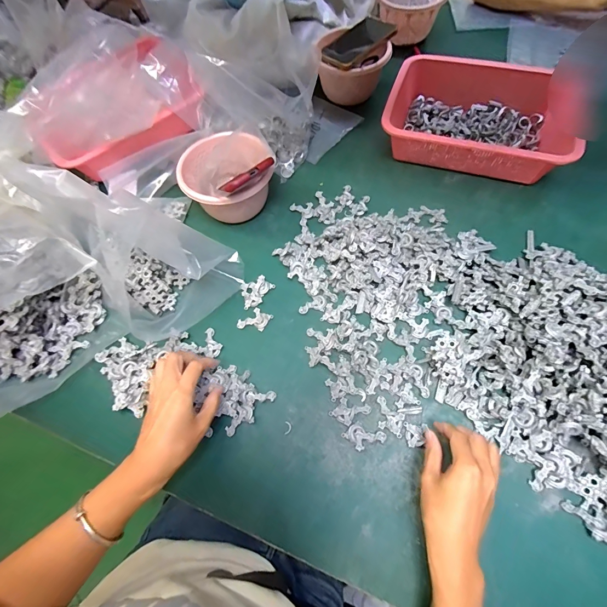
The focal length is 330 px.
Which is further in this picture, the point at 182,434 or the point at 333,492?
the point at 333,492

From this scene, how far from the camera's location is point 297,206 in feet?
1.881

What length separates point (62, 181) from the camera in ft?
1.585

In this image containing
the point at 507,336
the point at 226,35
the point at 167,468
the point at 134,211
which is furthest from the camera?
the point at 226,35

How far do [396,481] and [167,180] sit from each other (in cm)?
60.8

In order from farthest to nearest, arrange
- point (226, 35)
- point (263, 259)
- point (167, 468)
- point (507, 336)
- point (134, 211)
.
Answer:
point (226, 35), point (263, 259), point (507, 336), point (134, 211), point (167, 468)

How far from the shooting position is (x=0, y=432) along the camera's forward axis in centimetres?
114.1

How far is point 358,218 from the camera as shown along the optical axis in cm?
55.0

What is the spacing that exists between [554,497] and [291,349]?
13.49 inches

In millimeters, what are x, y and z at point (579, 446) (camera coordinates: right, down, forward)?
(319, 165, 384)

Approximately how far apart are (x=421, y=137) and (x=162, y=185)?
47.3 cm

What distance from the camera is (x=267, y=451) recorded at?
1.338ft

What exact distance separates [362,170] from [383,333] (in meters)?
0.324

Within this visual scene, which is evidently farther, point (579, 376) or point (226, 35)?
point (226, 35)

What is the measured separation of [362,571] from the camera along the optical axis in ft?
1.144

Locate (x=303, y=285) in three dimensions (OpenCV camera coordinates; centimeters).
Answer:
(0.0, -2.8, 50.5)

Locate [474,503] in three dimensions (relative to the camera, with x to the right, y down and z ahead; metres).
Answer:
(0.157, 0.183, 0.304)

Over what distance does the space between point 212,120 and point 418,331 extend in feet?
1.701

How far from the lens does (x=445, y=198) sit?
56.7cm

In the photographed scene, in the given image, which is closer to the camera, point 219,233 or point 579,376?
point 579,376

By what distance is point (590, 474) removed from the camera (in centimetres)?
36.8

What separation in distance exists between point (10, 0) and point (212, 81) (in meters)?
0.402

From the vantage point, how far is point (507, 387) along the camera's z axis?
1.333 feet
